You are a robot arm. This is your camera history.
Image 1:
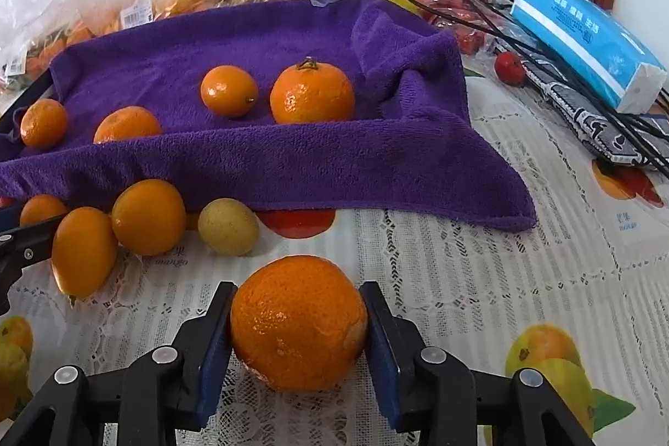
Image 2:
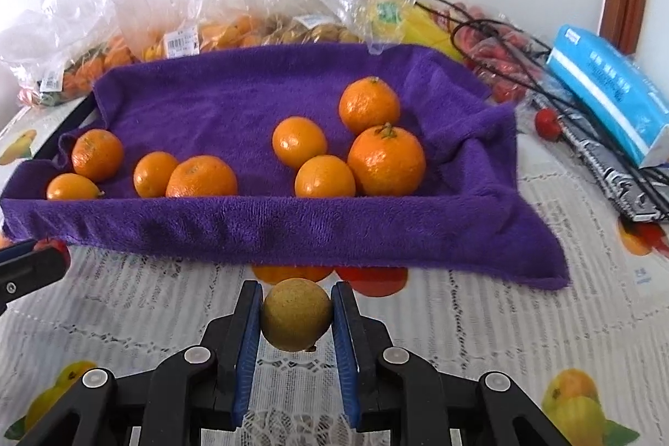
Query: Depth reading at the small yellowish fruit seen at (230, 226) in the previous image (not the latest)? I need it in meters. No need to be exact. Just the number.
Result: 0.13
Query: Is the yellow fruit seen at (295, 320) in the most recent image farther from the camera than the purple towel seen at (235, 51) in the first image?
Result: no
